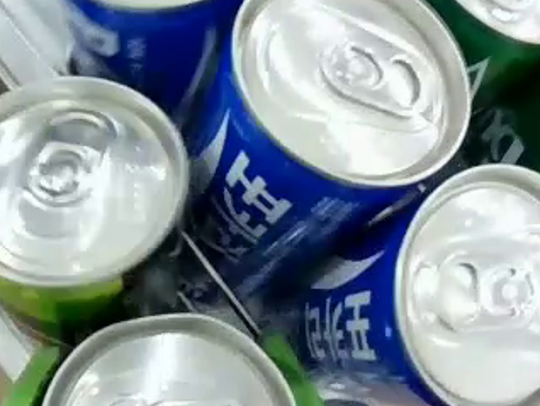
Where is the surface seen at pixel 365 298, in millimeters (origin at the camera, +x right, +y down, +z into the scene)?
(19, 19, 121)

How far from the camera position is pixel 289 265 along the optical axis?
0.504 feet

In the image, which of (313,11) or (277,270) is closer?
(313,11)

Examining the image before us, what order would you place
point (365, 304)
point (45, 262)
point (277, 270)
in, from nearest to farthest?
point (45, 262) < point (365, 304) < point (277, 270)

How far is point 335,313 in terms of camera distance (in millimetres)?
136

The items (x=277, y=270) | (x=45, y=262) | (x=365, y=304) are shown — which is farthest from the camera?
(x=277, y=270)

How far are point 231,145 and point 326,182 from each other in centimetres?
2.3

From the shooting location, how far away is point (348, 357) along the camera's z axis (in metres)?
0.134

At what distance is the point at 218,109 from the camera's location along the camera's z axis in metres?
0.127

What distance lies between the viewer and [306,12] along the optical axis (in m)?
0.120

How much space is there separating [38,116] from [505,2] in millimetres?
108

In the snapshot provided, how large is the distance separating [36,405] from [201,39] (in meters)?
0.085

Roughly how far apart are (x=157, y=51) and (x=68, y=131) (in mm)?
32

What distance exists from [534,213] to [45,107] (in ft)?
0.331

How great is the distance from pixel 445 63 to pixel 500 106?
0.174 feet

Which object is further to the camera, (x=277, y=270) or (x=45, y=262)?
(x=277, y=270)

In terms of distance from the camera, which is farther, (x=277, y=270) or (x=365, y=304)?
(x=277, y=270)

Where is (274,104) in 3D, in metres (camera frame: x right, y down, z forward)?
(0.001, -0.019, 0.115)

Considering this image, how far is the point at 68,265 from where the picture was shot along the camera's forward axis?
0.101 metres

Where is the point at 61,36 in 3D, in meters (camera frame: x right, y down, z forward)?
(-0.092, -0.074, 0.254)

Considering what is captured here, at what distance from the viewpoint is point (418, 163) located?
117mm

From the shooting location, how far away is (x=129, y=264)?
10.3cm

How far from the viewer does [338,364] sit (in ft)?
0.467
